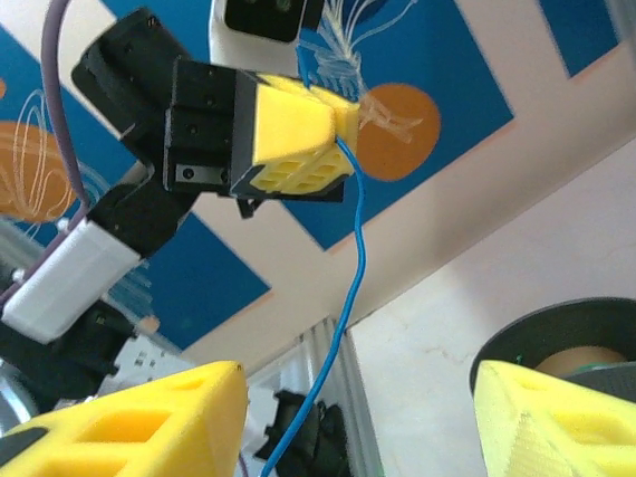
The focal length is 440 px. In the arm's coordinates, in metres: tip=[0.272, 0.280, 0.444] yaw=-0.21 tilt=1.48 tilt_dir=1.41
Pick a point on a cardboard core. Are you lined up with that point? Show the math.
Cardboard core: pixel (564, 362)
Spot straight below the gripper: below the image
Gap right in the image ≈ 0.028 m
Gap up in the image ≈ 0.190 m
Image right, in the arm's axes = (cos(yaw), sin(yaw)) = (cos(-0.21), sin(-0.21)) = (0.978, -0.208)
Image up, in the arm's axes = (-sin(yaw), cos(yaw)) = (0.208, 0.978)
Move = gap right * image right + gap up * image up = 0.028 * (0.978, -0.208) + 0.190 * (0.208, 0.978) = (0.067, 0.180) m
Goal = tip + move = (0.272, 0.280) + (0.067, 0.180) = (0.339, 0.460) m
Distance to move = sqrt(0.067^2 + 0.180^2) = 0.192 m
Lined up (within 0.02 m)? 0.192 >= 0.02, so no
